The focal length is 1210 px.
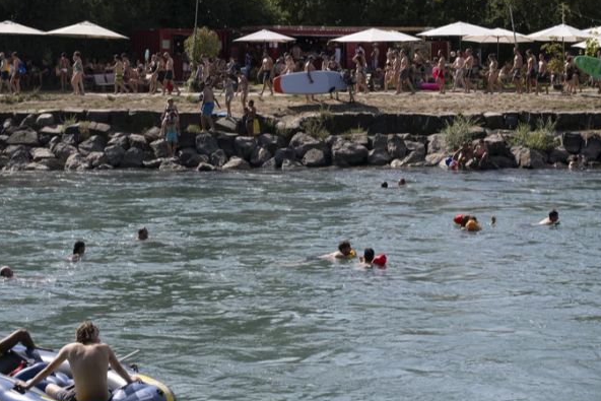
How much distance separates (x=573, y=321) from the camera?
57.0ft

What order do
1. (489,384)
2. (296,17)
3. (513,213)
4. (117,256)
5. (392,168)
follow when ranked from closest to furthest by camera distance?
(489,384) → (117,256) → (513,213) → (392,168) → (296,17)

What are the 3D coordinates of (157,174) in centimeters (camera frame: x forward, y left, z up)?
(3331, 391, 73)

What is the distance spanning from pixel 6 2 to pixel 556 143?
68.5 feet

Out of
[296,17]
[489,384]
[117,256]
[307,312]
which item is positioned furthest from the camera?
[296,17]

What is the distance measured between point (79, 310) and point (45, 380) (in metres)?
5.20

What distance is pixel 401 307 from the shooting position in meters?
18.3

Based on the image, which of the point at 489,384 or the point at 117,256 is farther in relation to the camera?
the point at 117,256

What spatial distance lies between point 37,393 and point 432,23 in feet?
136

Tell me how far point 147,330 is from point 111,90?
85.5 ft

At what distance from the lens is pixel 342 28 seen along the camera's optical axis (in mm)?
47411

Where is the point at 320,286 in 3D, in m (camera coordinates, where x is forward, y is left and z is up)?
(19.61, -0.32, -1.39)

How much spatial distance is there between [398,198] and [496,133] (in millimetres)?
8029

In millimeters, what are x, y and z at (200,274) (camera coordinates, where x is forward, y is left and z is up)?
(20614, 1692, -1253)

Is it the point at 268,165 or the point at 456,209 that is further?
the point at 268,165

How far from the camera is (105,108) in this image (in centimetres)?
3688

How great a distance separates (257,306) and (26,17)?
30.4m

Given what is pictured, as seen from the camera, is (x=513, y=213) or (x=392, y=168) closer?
(x=513, y=213)

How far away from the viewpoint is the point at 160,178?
3241 centimetres

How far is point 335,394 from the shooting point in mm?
14271

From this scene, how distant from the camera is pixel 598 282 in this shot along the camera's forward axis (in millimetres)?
19834

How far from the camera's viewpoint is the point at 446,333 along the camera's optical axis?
54.9 ft

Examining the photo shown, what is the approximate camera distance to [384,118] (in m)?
36.7
